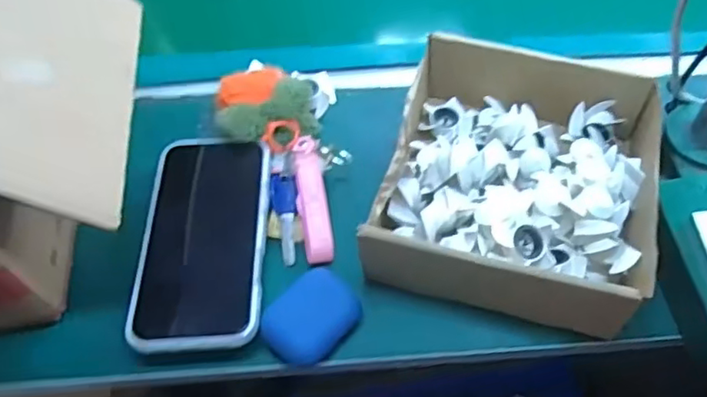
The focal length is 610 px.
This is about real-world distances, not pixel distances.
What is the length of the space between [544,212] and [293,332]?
0.190 metres

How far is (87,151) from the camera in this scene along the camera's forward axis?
0.388 metres

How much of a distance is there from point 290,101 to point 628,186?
0.879ft

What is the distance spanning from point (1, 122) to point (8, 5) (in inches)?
3.12

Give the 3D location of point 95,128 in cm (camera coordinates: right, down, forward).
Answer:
(-15.8, -4.3, 39.7)

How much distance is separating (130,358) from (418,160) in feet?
0.815

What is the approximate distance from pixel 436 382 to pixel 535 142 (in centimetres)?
68.7

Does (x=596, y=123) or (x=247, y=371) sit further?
(x=596, y=123)

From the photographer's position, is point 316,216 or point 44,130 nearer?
point 44,130

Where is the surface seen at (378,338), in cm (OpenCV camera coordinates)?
(1.9, 10.0, 43.4)

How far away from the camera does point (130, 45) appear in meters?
0.448

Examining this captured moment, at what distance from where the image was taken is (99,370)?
41.1 cm

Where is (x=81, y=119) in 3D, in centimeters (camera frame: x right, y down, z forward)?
(-16.4, -4.8, 39.3)

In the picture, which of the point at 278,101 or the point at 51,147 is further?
the point at 278,101

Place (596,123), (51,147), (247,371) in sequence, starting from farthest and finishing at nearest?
(596,123)
(247,371)
(51,147)

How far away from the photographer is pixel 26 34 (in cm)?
38.8

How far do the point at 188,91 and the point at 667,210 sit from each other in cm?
42.7

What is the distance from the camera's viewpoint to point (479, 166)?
44.9 centimetres

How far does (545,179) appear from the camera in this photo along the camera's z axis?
433 mm

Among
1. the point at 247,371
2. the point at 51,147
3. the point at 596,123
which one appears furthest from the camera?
the point at 596,123

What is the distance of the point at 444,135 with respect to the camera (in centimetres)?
49.9

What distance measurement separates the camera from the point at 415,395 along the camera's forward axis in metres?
1.042

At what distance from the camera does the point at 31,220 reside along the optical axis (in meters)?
0.415
